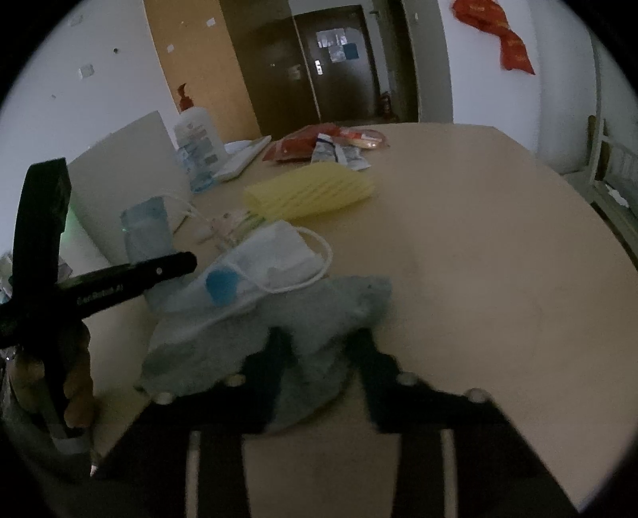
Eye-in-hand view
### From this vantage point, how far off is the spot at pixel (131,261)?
The camera is 146mm from the spot at pixel (131,261).

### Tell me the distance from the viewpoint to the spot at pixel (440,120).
1312mm.

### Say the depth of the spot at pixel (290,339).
I'd say 119mm.

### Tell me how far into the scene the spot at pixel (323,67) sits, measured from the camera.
2701mm from the camera.

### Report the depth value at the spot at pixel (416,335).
I'd estimate 124mm.

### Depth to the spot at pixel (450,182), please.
Depth: 222mm.

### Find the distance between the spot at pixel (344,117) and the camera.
I'd say 3286mm.

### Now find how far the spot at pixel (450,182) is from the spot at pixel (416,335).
Roughly 184mm.

